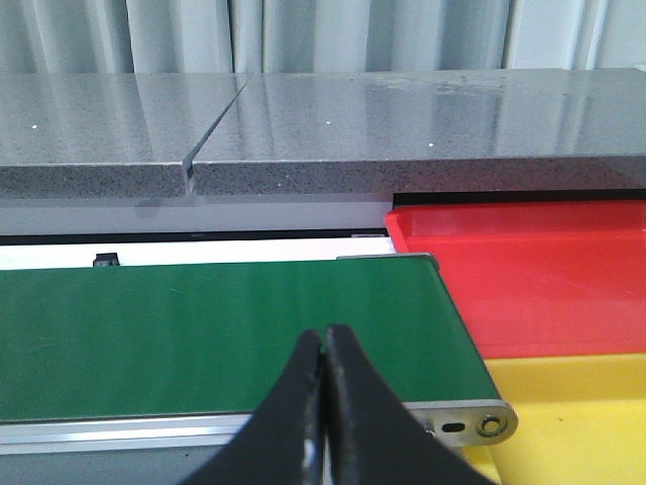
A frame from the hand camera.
How far must the jaws travel forward to reach the level of the yellow tray seen at (579, 406)? A rough figure will do. Tell me briefly.

About 18 cm along the axis.

my fingertips and the red tray seen at (543, 277), less than 20 cm apart? Write 1 for yes and 0 for no.

0

Does the end effector have to travel left to line up with the yellow tray seen at (579, 406)? Write 1 for yes and 0 for no.

0

